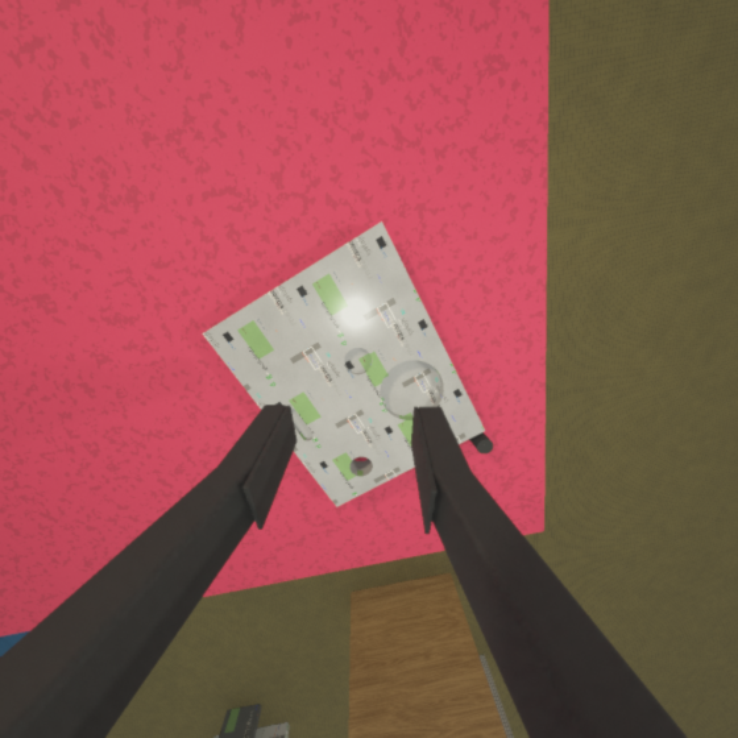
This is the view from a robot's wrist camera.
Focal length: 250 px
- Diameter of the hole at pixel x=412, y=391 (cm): 5.0
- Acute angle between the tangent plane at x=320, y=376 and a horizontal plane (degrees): 0
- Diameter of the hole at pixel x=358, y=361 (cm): 2.1
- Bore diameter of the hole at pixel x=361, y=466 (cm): 2.0
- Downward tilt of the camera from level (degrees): 74
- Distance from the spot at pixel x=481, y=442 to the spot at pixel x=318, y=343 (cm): 15.6
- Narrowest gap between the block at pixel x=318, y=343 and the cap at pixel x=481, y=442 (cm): 0.5
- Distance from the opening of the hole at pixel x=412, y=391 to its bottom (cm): 0.8
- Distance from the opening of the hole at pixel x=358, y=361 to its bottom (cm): 0.4
